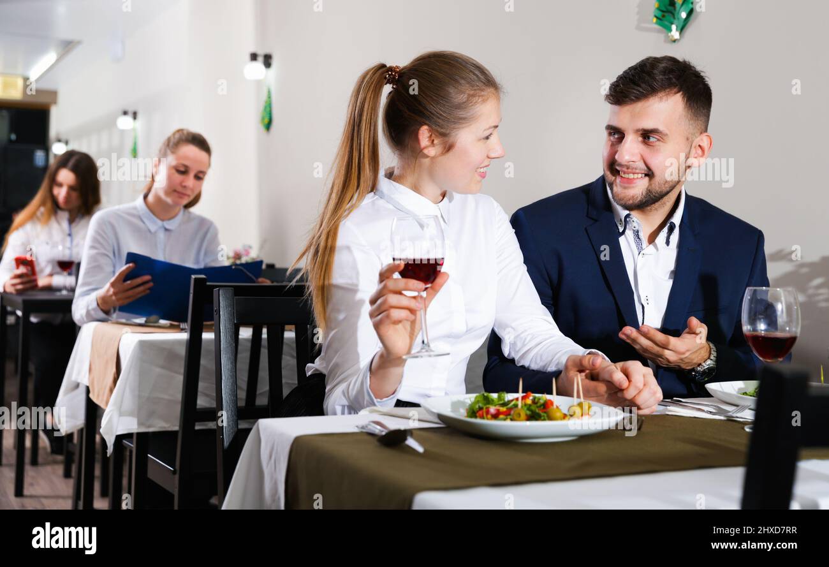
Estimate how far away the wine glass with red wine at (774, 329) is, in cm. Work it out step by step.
Edges: (770, 287), (770, 363)
True size ≈ 12.4 cm
Apparent size = 363 − 287 = 76 px
Focal length ≈ 810 px
Distance from the camera = focal length × true size ÷ apparent size = 810 × 12.4 ÷ 76 = 132.2 cm
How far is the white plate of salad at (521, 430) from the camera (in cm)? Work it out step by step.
Edges: (425, 410), (622, 415)
True size ≈ 26.0 cm
Apparent size = √((622 − 425)² + (415 − 410)²) = 197 px
Distance from the camera = focal length × true size ÷ apparent size = 810 × 26.0 ÷ 197 = 106.9 cm
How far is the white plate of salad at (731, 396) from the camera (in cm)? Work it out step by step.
Edges: (707, 391), (756, 397)
True size ≈ 8.5 cm
Apparent size = √((756 − 707)² + (397 − 391)²) = 49 px
Distance from the camera = focal length × true size ÷ apparent size = 810 × 8.5 ÷ 49 = 140.5 cm
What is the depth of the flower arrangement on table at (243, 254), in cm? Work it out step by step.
Edges: (227, 260), (257, 253)
True size ≈ 19.5 cm
Apparent size = √((257 − 227)² + (260 − 253)²) = 31 px
Distance from the camera = focal length × true size ÷ apparent size = 810 × 19.5 ÷ 31 = 509.5 cm
